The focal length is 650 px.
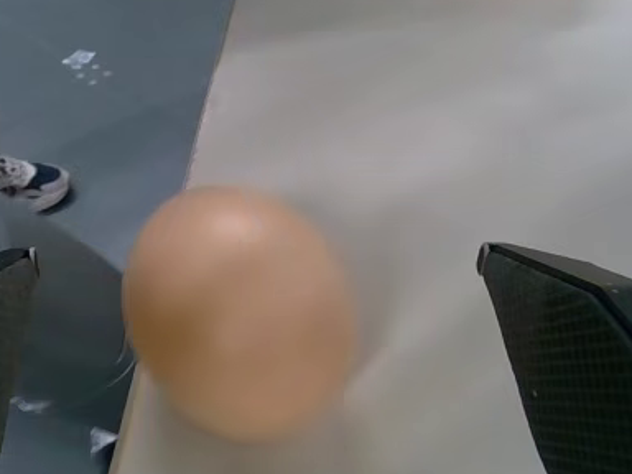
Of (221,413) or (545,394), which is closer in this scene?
(545,394)

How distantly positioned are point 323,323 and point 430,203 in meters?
0.05

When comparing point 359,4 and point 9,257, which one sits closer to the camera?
point 9,257

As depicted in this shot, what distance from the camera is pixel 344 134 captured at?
181mm

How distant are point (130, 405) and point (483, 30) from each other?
0.16m

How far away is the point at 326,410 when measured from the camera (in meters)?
0.13

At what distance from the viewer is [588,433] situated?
0.263 ft

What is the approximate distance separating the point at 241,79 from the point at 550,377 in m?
0.14

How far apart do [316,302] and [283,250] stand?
0.01 m

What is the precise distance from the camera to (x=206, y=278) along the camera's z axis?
4.71 inches

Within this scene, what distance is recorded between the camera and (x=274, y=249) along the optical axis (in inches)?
4.95

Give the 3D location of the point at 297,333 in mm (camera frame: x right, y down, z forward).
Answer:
(-4, 18, 121)

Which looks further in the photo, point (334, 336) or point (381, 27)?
point (381, 27)

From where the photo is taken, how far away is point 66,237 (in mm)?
358

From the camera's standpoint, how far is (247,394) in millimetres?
117

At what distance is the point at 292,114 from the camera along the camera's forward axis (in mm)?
186

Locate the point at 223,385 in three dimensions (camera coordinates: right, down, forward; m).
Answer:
(-0.017, 0.027, 0.117)

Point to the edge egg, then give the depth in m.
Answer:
(239, 313), 0.118 m
